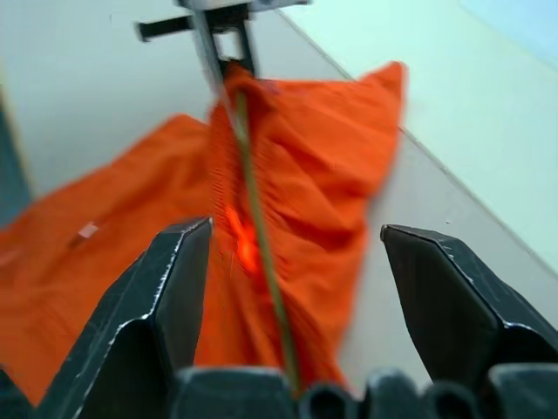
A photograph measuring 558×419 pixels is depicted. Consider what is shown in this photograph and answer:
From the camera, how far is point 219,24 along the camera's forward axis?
0.23 meters

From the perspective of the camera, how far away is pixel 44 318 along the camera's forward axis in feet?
0.70

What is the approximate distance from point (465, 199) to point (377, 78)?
0.15 meters

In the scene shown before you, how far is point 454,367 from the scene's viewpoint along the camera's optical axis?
0.220 feet

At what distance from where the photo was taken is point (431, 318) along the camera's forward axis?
0.07 meters

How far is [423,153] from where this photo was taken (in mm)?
336

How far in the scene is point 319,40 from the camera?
1.352ft

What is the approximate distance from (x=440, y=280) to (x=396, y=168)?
265 mm

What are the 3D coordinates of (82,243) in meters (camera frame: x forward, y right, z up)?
(0.248, -0.139, -0.025)

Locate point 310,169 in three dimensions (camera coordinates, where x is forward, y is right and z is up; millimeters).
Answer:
(281, 29, 32)

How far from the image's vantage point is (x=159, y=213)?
26.6 cm

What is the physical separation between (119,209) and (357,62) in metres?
0.31

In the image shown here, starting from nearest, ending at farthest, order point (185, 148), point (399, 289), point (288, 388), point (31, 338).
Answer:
point (288, 388)
point (399, 289)
point (31, 338)
point (185, 148)

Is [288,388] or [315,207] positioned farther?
[315,207]

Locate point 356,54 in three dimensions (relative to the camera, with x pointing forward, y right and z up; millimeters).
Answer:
(404, 96, 183)

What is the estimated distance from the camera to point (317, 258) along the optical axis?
240 millimetres

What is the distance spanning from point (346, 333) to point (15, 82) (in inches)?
15.05

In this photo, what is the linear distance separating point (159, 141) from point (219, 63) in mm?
92

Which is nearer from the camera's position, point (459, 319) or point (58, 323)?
point (459, 319)

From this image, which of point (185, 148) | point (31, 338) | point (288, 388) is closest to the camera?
point (288, 388)

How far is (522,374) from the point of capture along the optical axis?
52 mm

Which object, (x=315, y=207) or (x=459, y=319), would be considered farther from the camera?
(x=315, y=207)

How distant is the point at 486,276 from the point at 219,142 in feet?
0.70
